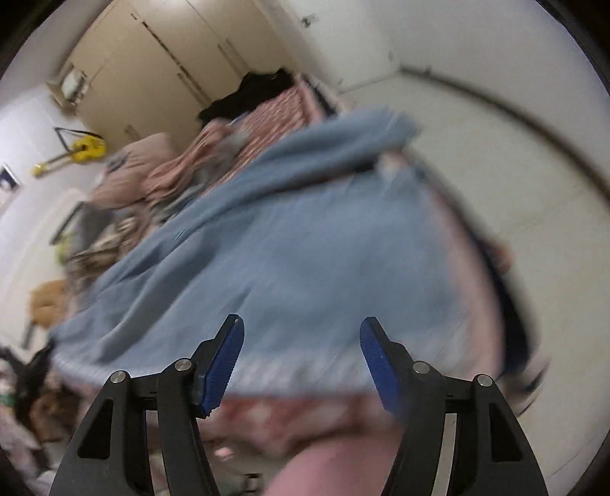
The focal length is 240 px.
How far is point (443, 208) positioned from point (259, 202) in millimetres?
179

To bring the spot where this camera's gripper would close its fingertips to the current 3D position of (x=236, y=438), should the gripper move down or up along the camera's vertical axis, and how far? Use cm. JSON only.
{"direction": "down", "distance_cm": 10.5}

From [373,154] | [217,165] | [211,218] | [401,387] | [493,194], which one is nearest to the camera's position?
[401,387]

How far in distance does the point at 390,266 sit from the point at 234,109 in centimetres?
115.4

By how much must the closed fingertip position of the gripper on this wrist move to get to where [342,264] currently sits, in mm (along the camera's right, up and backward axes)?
(29, 33, -37)

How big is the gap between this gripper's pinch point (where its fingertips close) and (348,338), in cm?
3.2

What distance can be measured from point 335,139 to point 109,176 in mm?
1146

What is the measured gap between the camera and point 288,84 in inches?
31.17

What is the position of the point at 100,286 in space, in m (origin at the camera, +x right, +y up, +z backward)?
(-0.460, -0.064, -0.394)

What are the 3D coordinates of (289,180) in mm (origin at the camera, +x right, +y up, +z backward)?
(-10, 81, -232)

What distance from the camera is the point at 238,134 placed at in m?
0.503

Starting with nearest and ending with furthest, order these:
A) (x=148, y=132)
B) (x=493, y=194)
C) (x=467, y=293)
1. (x=467, y=293)
2. (x=493, y=194)
3. (x=148, y=132)

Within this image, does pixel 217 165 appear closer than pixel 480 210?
Yes

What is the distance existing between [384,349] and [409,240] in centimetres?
9.2

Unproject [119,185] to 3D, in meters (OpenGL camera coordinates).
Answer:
(-0.805, 0.328, -0.786)

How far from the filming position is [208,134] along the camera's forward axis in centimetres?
40.7

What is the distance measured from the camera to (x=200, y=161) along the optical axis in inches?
16.92

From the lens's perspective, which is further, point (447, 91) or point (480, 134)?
point (447, 91)

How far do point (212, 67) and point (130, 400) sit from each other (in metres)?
2.269

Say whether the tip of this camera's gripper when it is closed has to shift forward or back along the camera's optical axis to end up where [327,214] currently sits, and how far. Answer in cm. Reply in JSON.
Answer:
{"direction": "forward", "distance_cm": 7.1}

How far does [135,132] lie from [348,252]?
2.659m

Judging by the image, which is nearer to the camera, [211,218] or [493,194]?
[211,218]

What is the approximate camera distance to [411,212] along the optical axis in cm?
16.2

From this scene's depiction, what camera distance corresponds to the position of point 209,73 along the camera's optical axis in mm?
1452

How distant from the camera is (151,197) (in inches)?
19.42

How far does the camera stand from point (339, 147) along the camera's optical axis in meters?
0.223

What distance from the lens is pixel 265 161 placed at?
0.252 m
